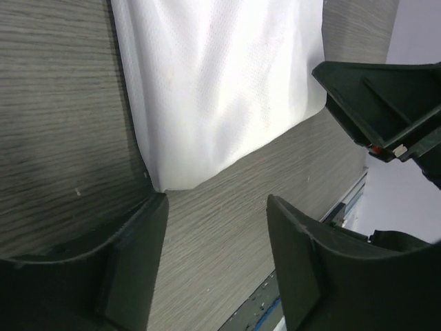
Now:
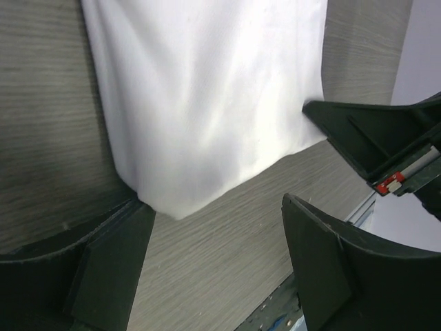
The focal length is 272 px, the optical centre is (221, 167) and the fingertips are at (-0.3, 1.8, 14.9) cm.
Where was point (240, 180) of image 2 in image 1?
[250, 149]
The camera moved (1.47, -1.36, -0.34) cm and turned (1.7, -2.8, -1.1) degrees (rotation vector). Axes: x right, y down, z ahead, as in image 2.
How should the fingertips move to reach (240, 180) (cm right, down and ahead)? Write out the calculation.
Match in image 1: (250, 149)
Lens distortion: small
Corrected for the turn = (250, 149) rotated by (-1.7, 2.8, 1.1) degrees = (264, 158)
Parallax in x = 264 - 240 = 24 px
Pixels from centre = 264 - 221 = 43 px
Depth = (focal length * move right - pixels from centre * move ahead) / parallax = (272 * 1.47 - 43 * (-0.34)) / 24 = (399.84 - (-14.62)) / 24 = 414.46 / 24 = 17.3 cm
Right of the camera = (x - centre x) * depth / focal length = (240 - 221) * 17.3 / 272 = 1.2 cm
Down from the camera = (y - centre y) * depth / focal length = (180 - 167) * 17.3 / 272 = 0.8 cm
From the fingertips = (right, down, depth) - fingertips = (1.2, 0.8, 17.3) - (-0.3, 1.8, 14.9) = (1.5, -1.0, 2.4) cm
Is that point where the fingertips would close? no
